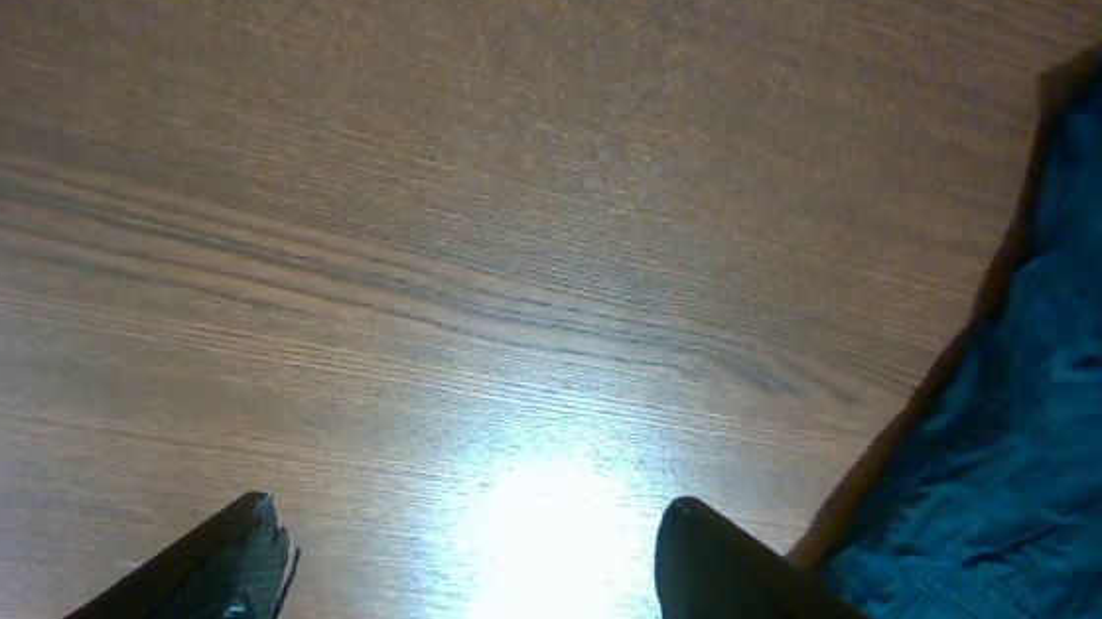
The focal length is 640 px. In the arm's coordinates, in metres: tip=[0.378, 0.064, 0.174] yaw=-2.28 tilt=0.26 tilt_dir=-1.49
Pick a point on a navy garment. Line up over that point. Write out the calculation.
Navy garment: at (966, 562)
Where the gripper would land: (389, 273)
Error right in the picture ≈ 0.312 m
Error up in the picture ≈ -0.173 m
Picture right, in the arm's axes = (cos(yaw), sin(yaw)) = (cos(-2.28), sin(-2.28)) = (-0.651, -0.759)
Picture up, in the arm's axes = (-sin(yaw), cos(yaw)) = (0.759, -0.651)
Move = error right × picture right + error up × picture up = 0.312 × (-0.651, -0.759) + (-0.173) × (0.759, -0.651) = (-0.334, -0.124) m
Goal = tip + move = (0.378, 0.064) + (-0.334, -0.124) = (0.044, -0.060) m
Length of the move = √((-0.334)² + (-0.124)²) = 0.356 m
Lined up already (within 0.02 m)? 0.356 ≥ 0.02, so no
